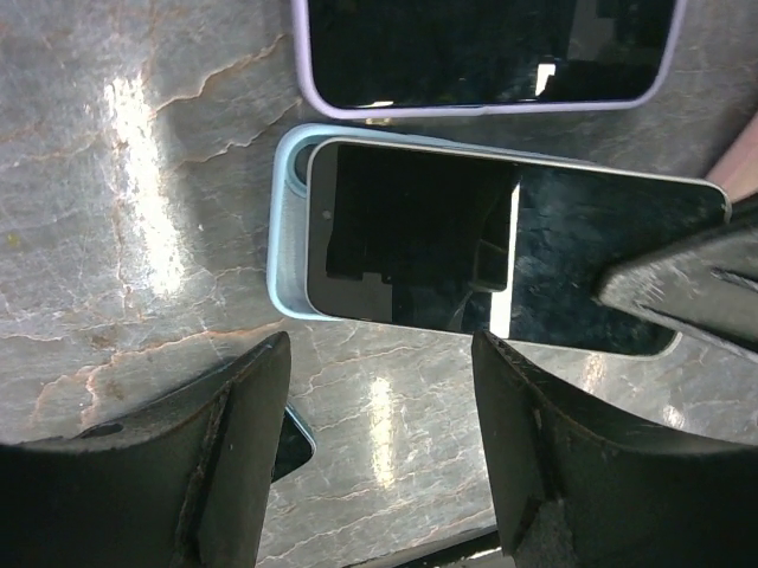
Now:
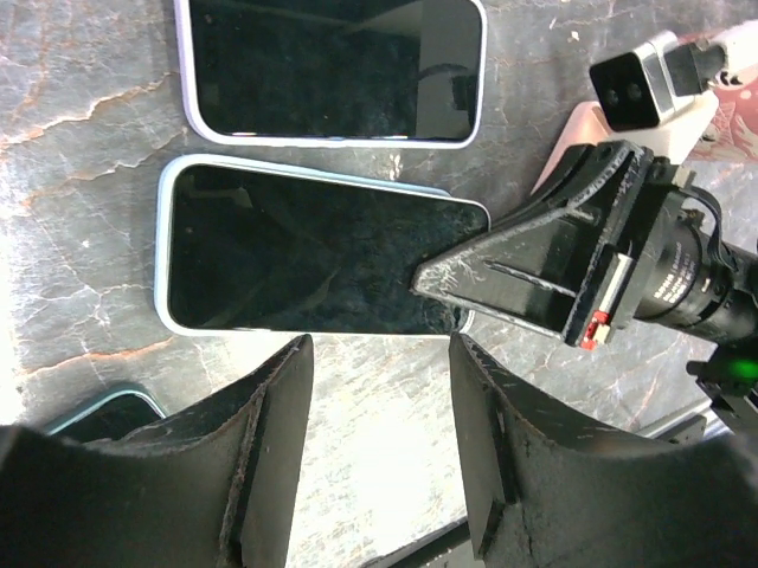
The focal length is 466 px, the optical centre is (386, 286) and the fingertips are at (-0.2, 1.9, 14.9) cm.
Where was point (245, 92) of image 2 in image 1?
[367, 55]
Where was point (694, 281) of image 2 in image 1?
out of view
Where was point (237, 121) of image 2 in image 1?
[357, 91]
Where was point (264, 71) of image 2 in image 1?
[390, 27]
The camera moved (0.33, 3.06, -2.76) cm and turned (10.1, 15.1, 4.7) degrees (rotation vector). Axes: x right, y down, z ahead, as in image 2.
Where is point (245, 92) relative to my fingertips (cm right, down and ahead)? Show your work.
Match in image 1: (367, 55)
Lens distortion: small
With the camera's turn undone = (367, 55) rotated by (-10.1, -15.1, -4.7) degrees = (230, 149)
Shift in y = 149 - 92 = 57 px
Pixels from centre = 149 - 286 = -137 px
Depth = (focal length · move down - pixels from centre · move ahead) / shift = (466 · 3.06 - (-137) · (-2.76)) / 57 = (1425.96 - 378.12) / 57 = 1047.84 / 57 = 18.4 cm
Right of the camera = (x - centre x) · depth / focal length = (245 - 386) · 18.4 / 466 = -5.6 cm
Down from the camera = (y - centre y) · depth / focal length = (92 - 286) · 18.4 / 466 = -7.7 cm
Offset = (right, down, depth) - fingertips = (-5.6, -7.7, 18.4) - (-0.2, 1.9, 14.9) = (-5.4, -9.6, 3.5) cm
Is that point where the fingertips would close? no
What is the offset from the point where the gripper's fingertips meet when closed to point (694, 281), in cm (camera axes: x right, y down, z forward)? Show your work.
Match in image 1: out of view, so can't triangulate
Estimated depth ≈ 23.3 cm
Right of the camera ≈ 15.6 cm
Down from the camera ≈ -0.3 cm
Offset = (right, down, depth) - fingertips = (15.6, -0.3, 23.3) - (-0.2, 1.9, 14.9) = (15.8, -2.2, 8.4) cm
Is that point where the fingertips would close? no
